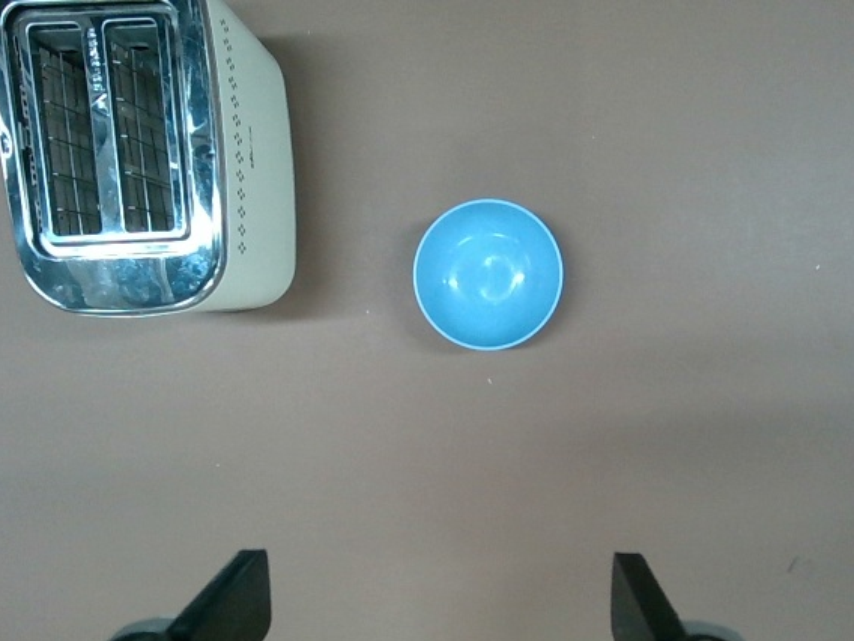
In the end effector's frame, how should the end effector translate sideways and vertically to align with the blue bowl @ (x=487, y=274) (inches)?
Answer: 0.8 right / 4.6 up
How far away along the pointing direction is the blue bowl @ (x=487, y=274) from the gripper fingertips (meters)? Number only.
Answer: 0.409
